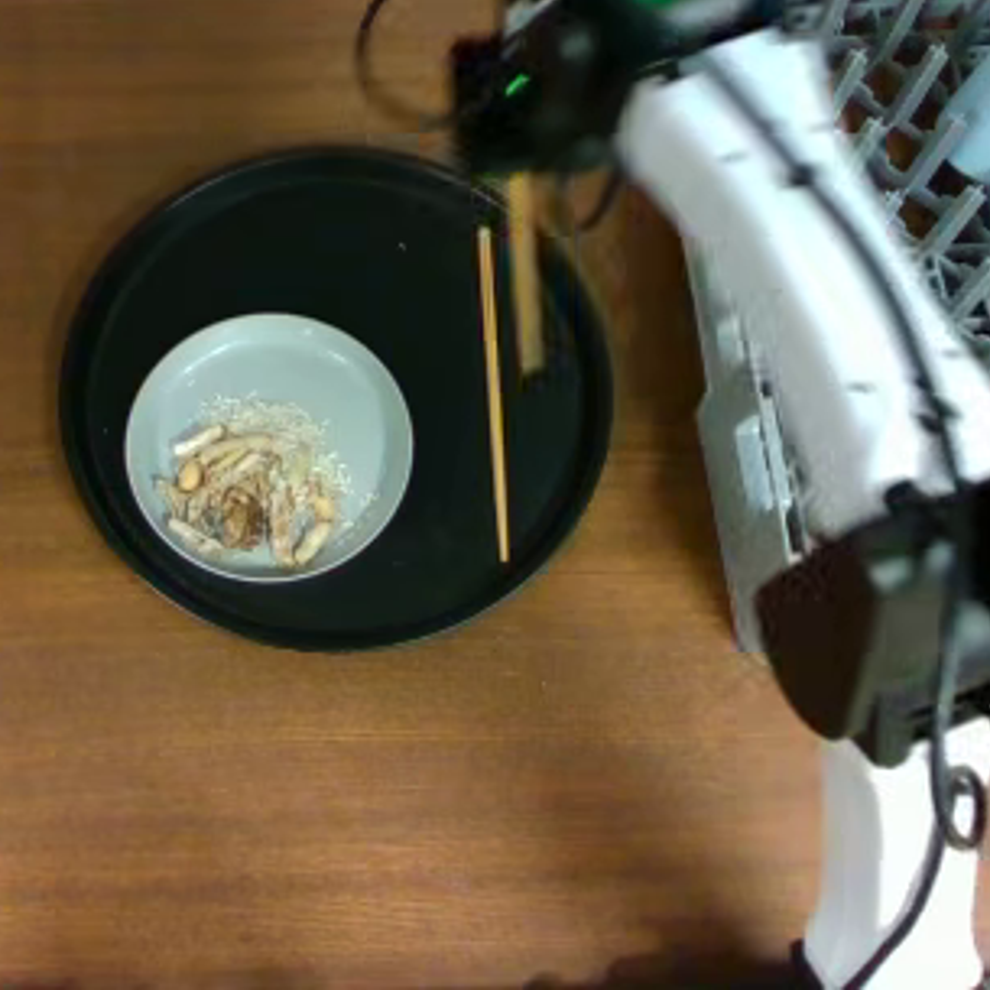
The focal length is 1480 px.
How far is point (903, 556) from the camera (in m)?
0.476
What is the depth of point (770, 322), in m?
0.543
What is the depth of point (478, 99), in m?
0.726
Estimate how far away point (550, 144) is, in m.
0.708
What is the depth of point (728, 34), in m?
0.536
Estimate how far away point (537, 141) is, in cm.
71.4
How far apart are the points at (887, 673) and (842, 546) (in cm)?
5.3
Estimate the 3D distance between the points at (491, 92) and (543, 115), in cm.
5.9
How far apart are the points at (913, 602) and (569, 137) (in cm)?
28.8
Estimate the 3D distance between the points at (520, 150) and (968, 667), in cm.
32.2
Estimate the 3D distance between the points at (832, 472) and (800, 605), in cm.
5.4
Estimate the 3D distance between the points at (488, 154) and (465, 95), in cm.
3.1
